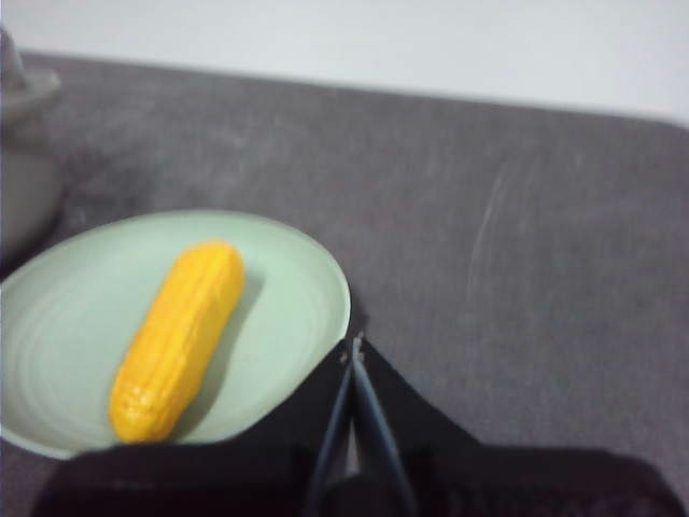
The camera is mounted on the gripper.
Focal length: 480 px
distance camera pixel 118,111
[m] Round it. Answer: 0.59 meters
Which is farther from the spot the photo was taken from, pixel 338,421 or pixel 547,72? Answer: pixel 547,72
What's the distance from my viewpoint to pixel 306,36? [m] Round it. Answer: 0.73 meters
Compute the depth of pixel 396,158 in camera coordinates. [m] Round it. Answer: 0.52 meters
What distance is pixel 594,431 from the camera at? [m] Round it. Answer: 0.25 meters
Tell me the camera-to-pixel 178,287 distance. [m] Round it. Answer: 0.27 meters
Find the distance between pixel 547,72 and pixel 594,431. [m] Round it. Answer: 0.58 meters
